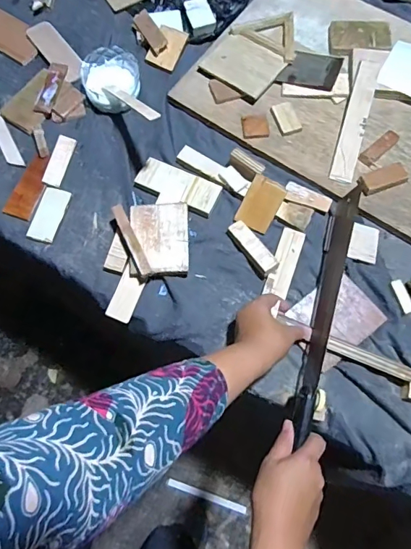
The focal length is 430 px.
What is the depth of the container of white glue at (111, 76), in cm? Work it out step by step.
Edge pixels: (115, 45), (115, 114)
Actual size: about 10.9 cm
Apparent size = 114 - 45 = 69 px
Depth = focal length * actual size / apparent size = 430 * 10.9 / 69 = 67.9 cm
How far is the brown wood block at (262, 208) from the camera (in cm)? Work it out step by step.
Edge pixels: (273, 181), (248, 227)
Actual size: about 7.5 cm
Apparent size = sqrt((273 - 248)^2 + (227 - 181)^2) = 52 px
Depth = focal length * actual size / apparent size = 430 * 7.5 / 52 = 62.0 cm
